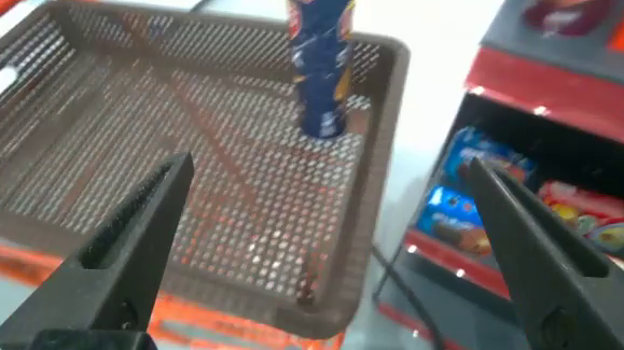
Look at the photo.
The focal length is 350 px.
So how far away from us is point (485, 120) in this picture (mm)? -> approx. 711 mm
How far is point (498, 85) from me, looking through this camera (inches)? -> approx. 13.4 in
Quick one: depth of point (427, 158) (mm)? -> approx. 1368 mm
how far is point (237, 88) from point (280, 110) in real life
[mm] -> approx. 77 mm
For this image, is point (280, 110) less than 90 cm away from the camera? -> yes
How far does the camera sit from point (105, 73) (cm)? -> approx. 52.9 cm
